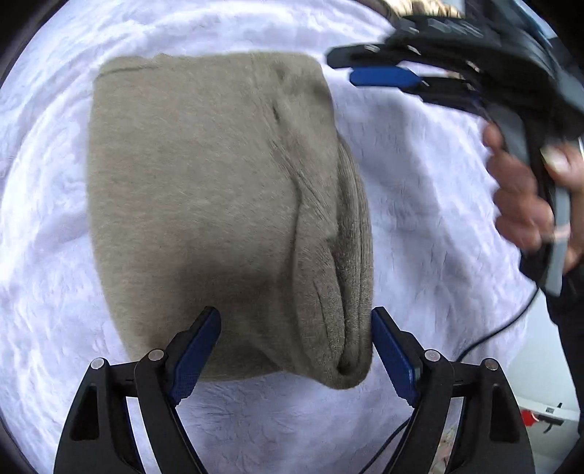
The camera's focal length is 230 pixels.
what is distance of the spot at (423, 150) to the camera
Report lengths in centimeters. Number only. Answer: 28.7
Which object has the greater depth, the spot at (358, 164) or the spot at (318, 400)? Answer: spot at (358, 164)
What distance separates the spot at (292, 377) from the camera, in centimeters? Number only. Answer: 20.7
